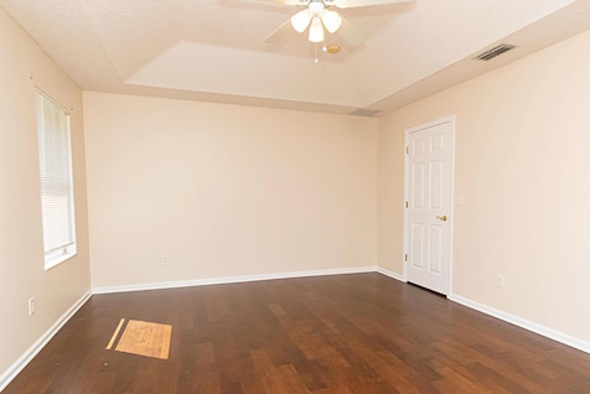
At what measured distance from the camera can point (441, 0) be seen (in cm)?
292

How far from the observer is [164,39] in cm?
359

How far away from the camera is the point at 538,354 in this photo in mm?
2556

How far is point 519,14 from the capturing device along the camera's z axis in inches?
105

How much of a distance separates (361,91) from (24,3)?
3548 mm

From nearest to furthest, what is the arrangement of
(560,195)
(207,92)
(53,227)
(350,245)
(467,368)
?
(467,368)
(560,195)
(53,227)
(207,92)
(350,245)

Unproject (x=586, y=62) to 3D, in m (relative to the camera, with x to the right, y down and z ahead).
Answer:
(2.28, -1.04, 2.73)

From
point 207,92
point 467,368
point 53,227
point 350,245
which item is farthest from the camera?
point 350,245

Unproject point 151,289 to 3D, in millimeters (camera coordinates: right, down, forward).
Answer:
(-1870, 1220, 4609)

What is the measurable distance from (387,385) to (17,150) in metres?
3.08

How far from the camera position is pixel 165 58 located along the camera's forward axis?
12.9 ft

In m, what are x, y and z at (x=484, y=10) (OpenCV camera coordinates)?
(1.48, -1.45, 2.80)

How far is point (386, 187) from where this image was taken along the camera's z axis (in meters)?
5.46

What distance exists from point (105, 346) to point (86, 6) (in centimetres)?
255

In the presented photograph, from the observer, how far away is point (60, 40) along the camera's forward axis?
3.05 m

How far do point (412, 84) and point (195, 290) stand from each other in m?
3.66

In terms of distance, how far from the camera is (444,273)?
4.17 m

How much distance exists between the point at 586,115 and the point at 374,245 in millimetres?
3446

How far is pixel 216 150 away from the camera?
4.91m

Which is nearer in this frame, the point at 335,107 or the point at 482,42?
the point at 482,42

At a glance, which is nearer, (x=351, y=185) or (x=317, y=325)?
(x=317, y=325)

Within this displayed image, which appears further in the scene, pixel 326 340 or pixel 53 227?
pixel 53 227

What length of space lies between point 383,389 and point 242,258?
321cm
